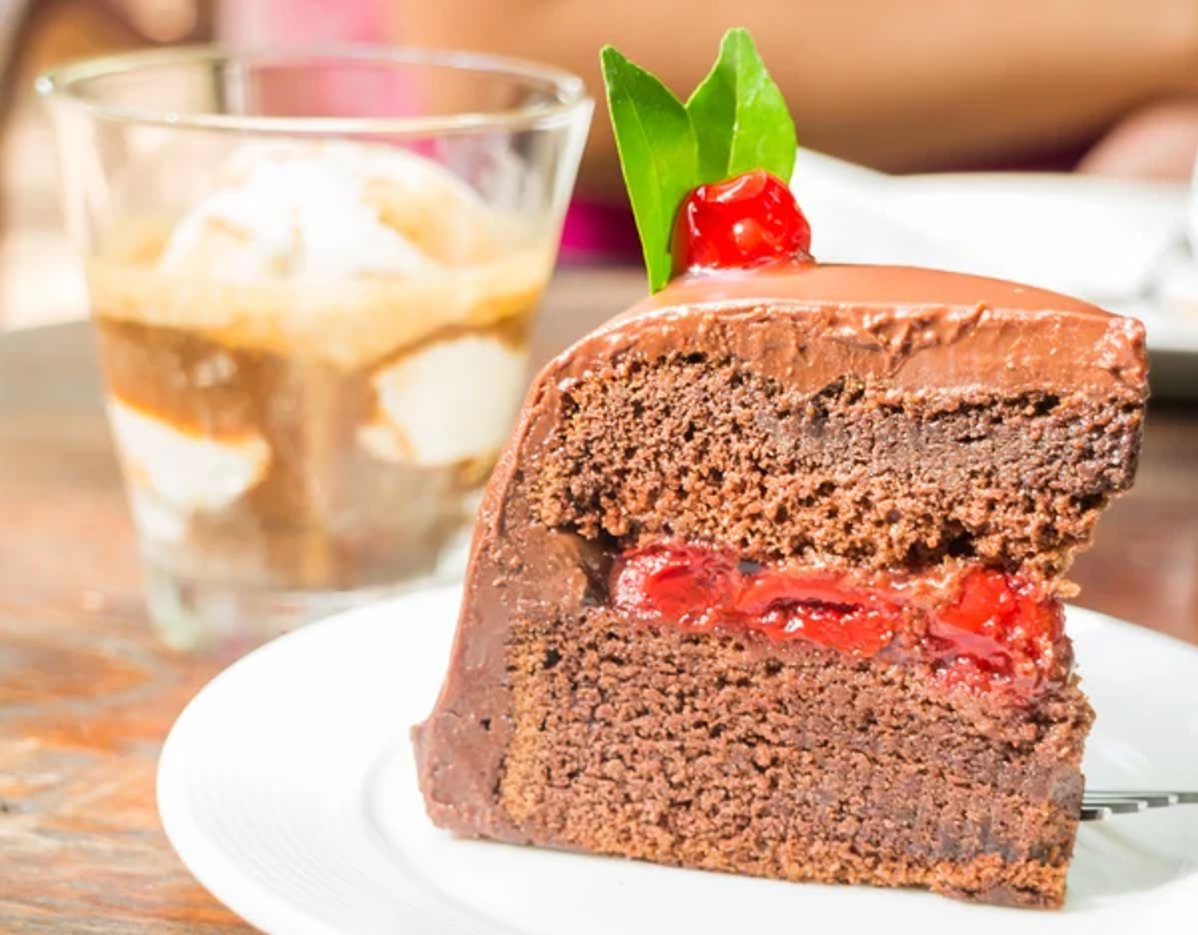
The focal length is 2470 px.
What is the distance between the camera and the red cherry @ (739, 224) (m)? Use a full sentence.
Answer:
The red cherry @ (739, 224) sits 0.324 m from the camera.
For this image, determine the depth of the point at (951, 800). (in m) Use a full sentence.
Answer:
The camera sees the point at (951, 800) at a depth of 0.323 m.
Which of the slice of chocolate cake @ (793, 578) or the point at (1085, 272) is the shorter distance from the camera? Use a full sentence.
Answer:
Out of the slice of chocolate cake @ (793, 578) and the point at (1085, 272), closest to the camera is the slice of chocolate cake @ (793, 578).
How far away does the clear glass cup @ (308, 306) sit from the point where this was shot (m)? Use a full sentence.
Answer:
The estimated depth of the clear glass cup @ (308, 306) from the camera is 0.398 m.
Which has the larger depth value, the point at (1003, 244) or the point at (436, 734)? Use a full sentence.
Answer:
Of the point at (1003, 244) and the point at (436, 734), the more remote from the camera is the point at (1003, 244).
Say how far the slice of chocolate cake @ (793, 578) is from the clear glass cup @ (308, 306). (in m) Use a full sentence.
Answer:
From the slice of chocolate cake @ (793, 578) to the clear glass cup @ (308, 306) it is 0.114 m.
